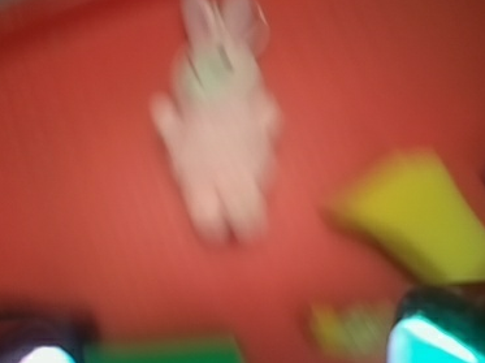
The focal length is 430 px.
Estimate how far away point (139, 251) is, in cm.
18.3
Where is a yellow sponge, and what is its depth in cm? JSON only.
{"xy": [407, 204], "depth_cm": 16.0}
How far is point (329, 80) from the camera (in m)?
0.196
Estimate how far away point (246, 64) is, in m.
0.167
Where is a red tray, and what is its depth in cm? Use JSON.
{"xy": [5, 160], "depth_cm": 18.4}
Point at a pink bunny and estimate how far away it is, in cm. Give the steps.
Position in the image: (219, 133)
Opposite edges: (152, 111), (278, 111)
Span in pixels = 278 - 152 = 126 px
Physical span ~ 4.9 cm
Distance from the camera = focal length * physical span / span in pixels = 430 * 4.9 / 126 = 16.7 cm
